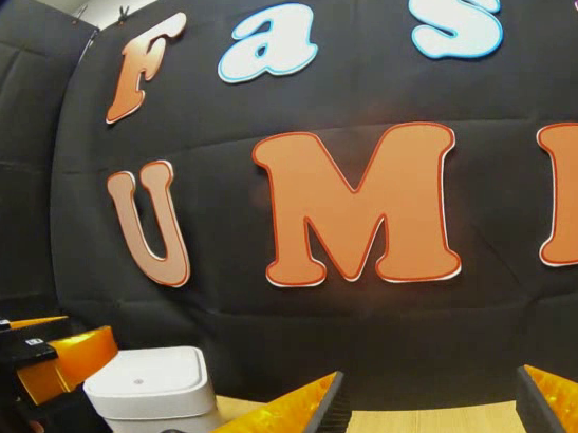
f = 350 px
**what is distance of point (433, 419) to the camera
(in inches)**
Approx. 22.7 inches.

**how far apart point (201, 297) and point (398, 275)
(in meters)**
Approx. 0.392 meters.

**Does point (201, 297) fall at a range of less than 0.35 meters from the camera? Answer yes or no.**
No.

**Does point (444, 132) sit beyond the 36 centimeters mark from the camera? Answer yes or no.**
Yes.

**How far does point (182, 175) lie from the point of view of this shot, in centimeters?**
Approx. 64.7 centimeters.

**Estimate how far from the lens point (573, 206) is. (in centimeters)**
Approx. 50.8 centimeters.

